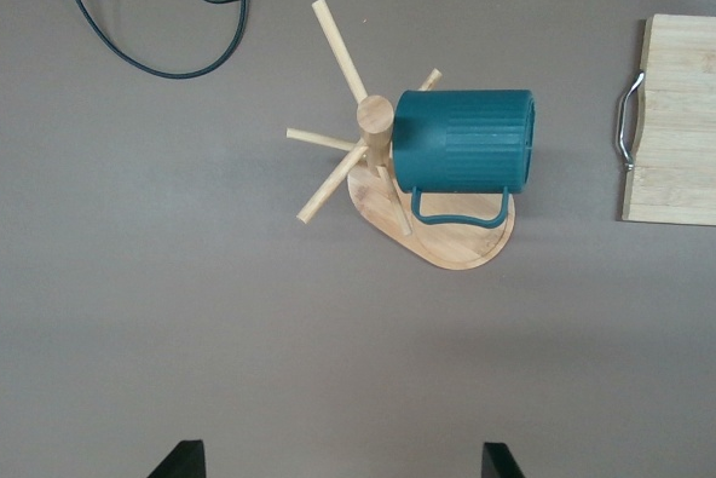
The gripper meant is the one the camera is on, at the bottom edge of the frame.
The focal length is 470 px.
The approach-axis offset between the TCP and the cup at (465, 140) is 18.7 cm.
The end effector points straight at the cup at (465, 140) after shifting 7.6 cm to the right and 15.6 cm up.
